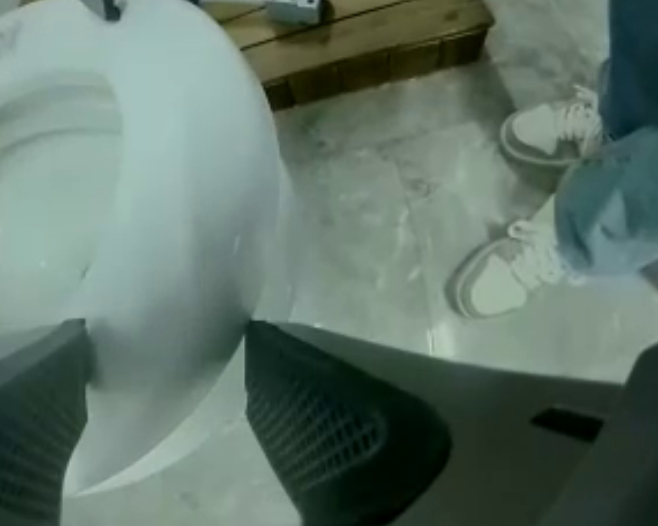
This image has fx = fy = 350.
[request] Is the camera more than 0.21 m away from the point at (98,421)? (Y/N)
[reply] N.
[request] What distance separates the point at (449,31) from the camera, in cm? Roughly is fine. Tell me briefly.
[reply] Seen from the camera, the point at (449,31) lies at a depth of 51 cm.
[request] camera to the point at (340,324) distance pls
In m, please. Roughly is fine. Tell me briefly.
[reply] In camera coordinates, the point at (340,324) has a depth of 0.58 m.
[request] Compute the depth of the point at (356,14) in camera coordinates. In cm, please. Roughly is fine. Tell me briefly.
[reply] From the viewpoint of this photo, the point at (356,14) is 52 cm away.
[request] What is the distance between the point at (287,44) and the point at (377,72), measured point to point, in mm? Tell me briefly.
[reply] The point at (287,44) and the point at (377,72) are 160 mm apart.
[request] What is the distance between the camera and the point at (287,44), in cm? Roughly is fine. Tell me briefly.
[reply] The camera sees the point at (287,44) at a depth of 52 cm.
